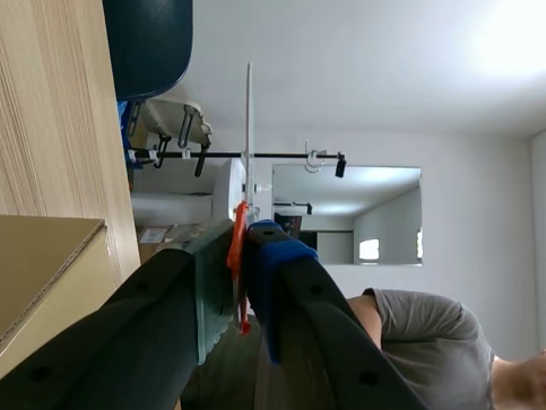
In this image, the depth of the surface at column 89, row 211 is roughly 43.8cm.
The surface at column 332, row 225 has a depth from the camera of 298.3cm.
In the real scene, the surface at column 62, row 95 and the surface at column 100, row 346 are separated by 36.3cm, point to point.
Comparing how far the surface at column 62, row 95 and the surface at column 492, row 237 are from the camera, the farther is the surface at column 492, row 237.
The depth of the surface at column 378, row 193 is 280.4cm.
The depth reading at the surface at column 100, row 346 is 6.9cm.
